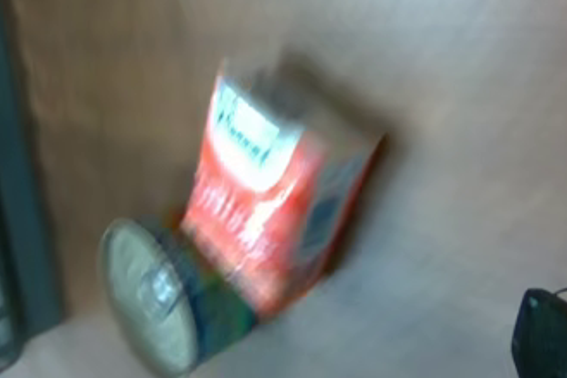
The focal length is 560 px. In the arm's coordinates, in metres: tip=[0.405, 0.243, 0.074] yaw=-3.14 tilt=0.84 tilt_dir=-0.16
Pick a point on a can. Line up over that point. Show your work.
Can: at (185, 316)
Where the gripper would land: (479, 177)
Error right in the picture ≈ -0.096 m
Error up in the picture ≈ -0.085 m
Picture right, in the arm's axes = (cos(yaw), sin(yaw)) = (cos(-3.14), sin(-3.14)) = (-1.000, -0.002)
Picture up, in the arm's axes = (-sin(yaw), cos(yaw)) = (0.002, -1.000)
Move = error right × picture right + error up × picture up = -0.096 × (-1.000, -0.002) + (-0.085) × (0.002, -1.000) = (0.096, 0.085) m
Goal = tip + move = (0.405, 0.243) + (0.096, 0.085) = (0.501, 0.328) m
Distance to move = √(0.096² + 0.085²) = 0.128 m
Already lined up (within 0.02 m)? 0.128 ≥ 0.02, so no
